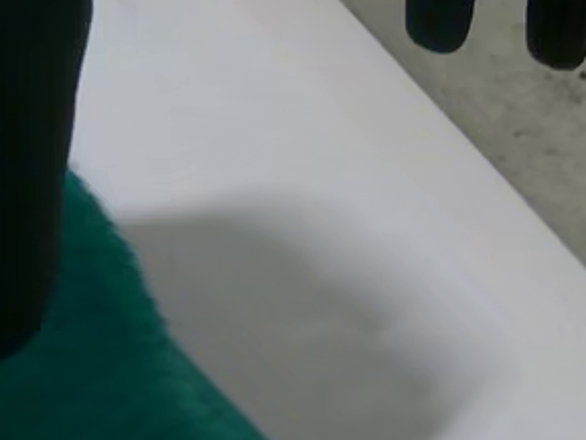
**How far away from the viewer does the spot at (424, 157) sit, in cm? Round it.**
44

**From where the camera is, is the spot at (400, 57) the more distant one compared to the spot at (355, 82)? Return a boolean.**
true

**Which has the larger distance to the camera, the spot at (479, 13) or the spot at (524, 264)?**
spot at (479, 13)

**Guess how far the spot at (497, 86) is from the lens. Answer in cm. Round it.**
49

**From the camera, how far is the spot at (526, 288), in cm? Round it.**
41

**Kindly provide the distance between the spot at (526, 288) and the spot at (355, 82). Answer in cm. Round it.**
15

